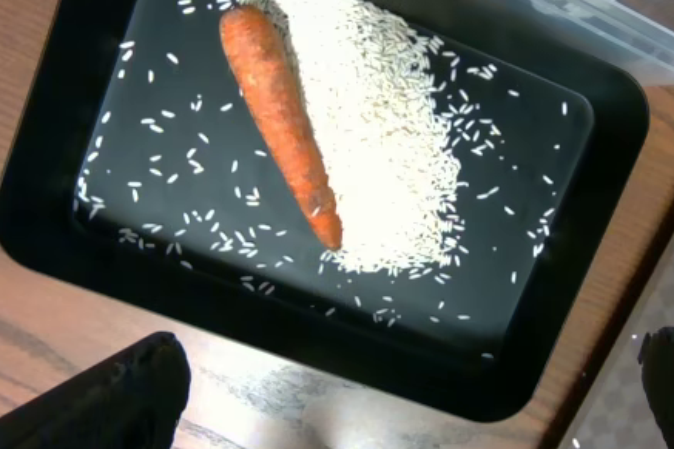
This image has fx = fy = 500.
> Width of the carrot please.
2.4 cm.
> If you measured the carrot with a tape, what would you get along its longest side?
12.8 cm.
